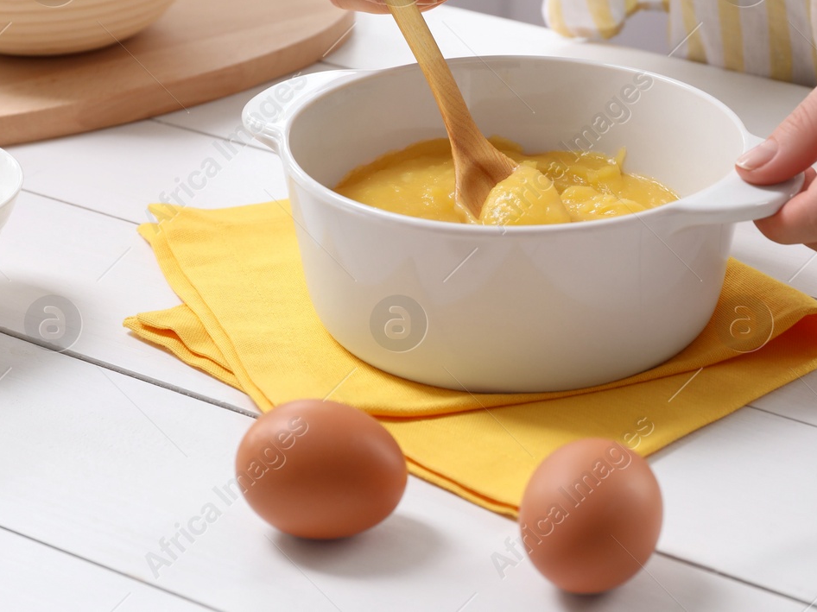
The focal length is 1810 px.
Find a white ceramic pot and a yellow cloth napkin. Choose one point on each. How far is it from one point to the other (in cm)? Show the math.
White ceramic pot: at (528, 267), depth ≈ 64.7 cm
Yellow cloth napkin: at (446, 423), depth ≈ 67.1 cm
Offset across the image ≈ 6.7 cm
Depth offset = 67.1 − 64.7 = 2.4 cm
Straight-line distance = √(offset across the image² + depth offset²) = √(6.7² + 2.4²) = 7.1 cm
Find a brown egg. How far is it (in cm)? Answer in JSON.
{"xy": [320, 469], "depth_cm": 60.2}
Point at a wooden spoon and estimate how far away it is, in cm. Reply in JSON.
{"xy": [405, 11], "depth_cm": 76.4}
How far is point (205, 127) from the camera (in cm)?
93.1
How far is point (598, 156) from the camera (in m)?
0.80
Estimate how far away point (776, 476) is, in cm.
65.1
